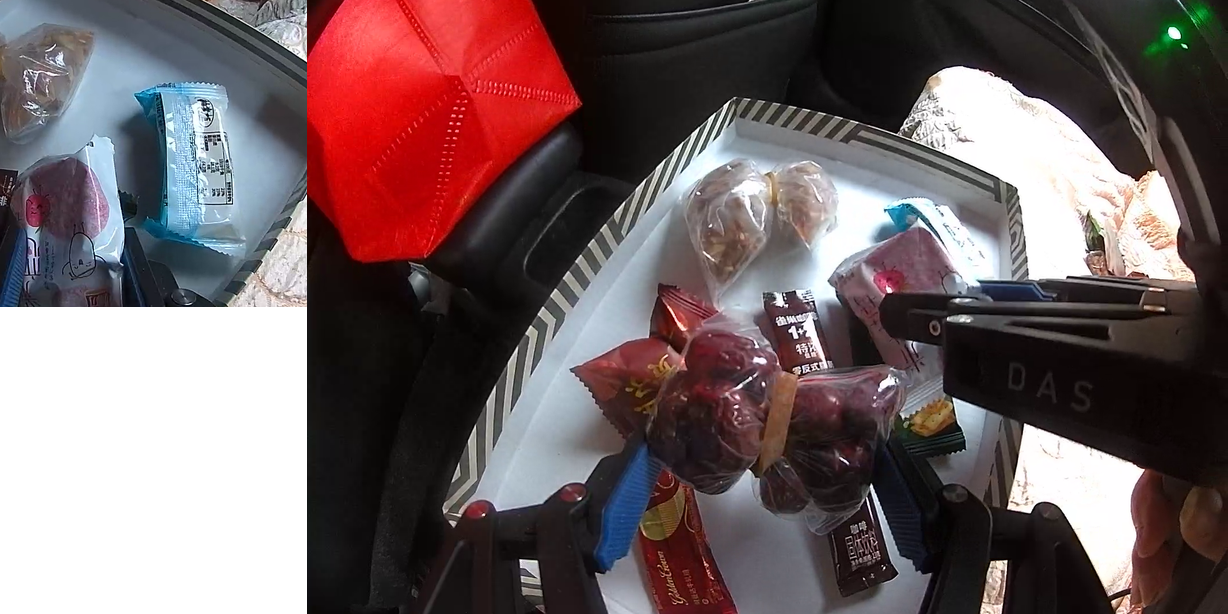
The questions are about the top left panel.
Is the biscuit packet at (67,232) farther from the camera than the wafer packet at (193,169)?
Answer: no
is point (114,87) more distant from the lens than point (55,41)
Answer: yes
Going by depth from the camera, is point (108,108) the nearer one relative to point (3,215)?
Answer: no
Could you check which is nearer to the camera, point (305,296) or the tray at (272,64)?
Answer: Point (305,296).
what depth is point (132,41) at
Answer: It's 18.6cm away.
